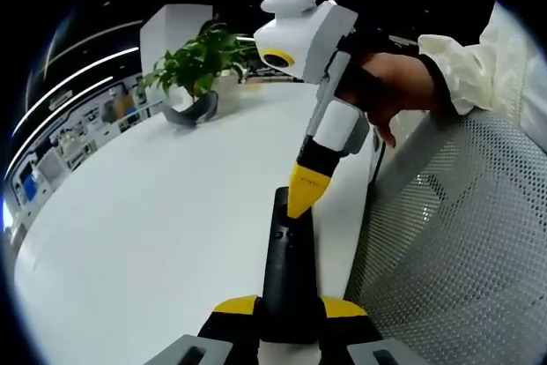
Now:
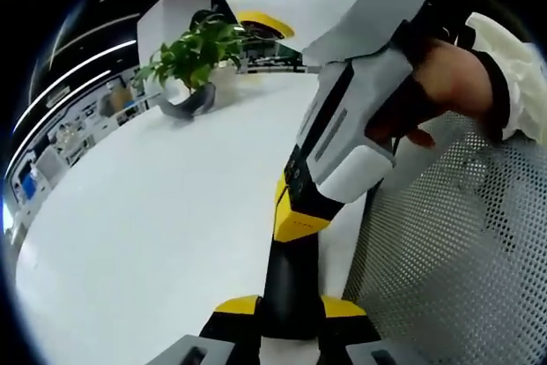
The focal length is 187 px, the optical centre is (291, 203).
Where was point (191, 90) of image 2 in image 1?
[194, 98]
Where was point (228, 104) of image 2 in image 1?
[231, 112]
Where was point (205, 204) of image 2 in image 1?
[209, 207]
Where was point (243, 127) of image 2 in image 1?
[245, 135]
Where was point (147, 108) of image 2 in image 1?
[149, 115]
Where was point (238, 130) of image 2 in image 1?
[240, 138]
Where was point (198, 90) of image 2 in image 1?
[201, 98]
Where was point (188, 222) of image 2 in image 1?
[192, 223]
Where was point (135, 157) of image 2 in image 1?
[138, 161]
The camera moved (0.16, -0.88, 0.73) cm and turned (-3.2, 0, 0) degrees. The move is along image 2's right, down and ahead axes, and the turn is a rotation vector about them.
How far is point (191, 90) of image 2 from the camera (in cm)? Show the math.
In image 1: (194, 98)
Lens distortion: too large to triangulate
Depth by eye ≈ 43.8 cm
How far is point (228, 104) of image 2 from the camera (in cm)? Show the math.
In image 1: (231, 112)
Lens distortion: too large to triangulate
Depth by eye ≈ 48.9 cm
